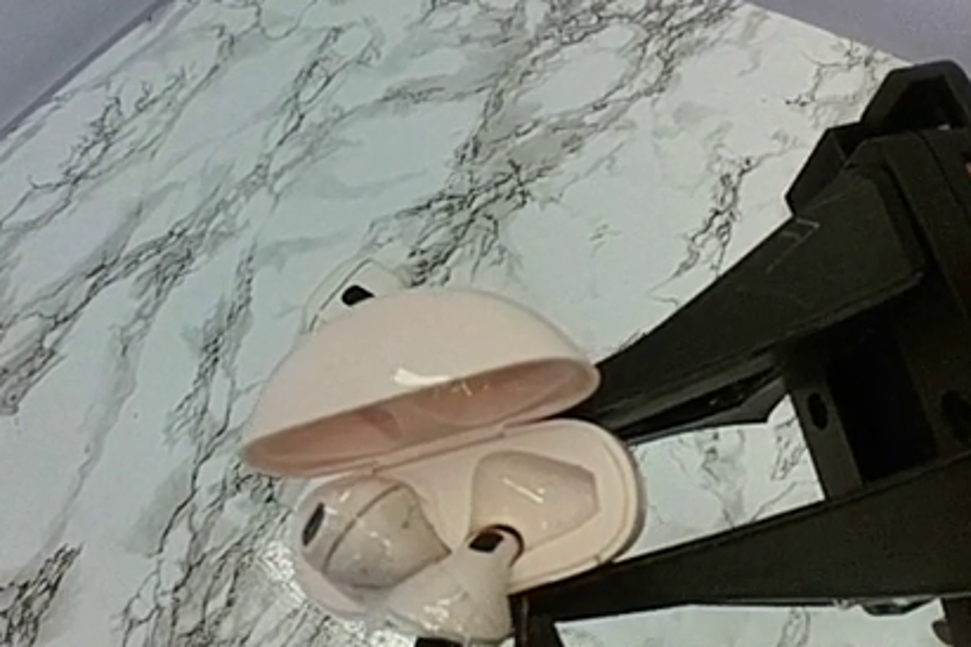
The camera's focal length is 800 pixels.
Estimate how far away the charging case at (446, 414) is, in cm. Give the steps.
Real span ~ 4.8 cm
Edge pixels: (301, 345), (644, 510)
Span in the image = sqrt((644 - 301)**2 + (510 - 345)**2) = 381 px
Depth = focal length * real span / span in the image = 800 * 4.8 / 381 = 10.1 cm
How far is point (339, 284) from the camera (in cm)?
43.3
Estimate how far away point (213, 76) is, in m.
0.563
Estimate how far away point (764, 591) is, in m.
0.096
